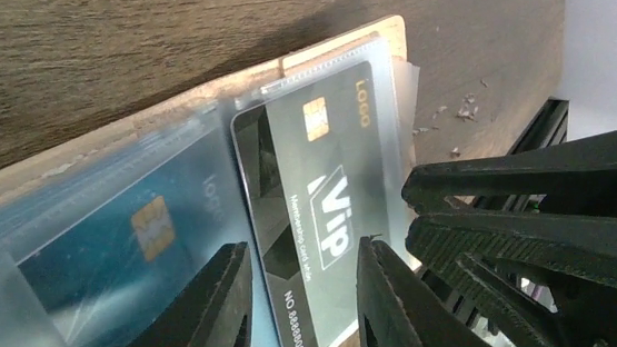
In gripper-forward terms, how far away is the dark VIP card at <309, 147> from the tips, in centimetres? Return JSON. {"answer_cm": 3.4}
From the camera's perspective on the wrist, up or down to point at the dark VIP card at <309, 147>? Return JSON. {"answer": "up"}
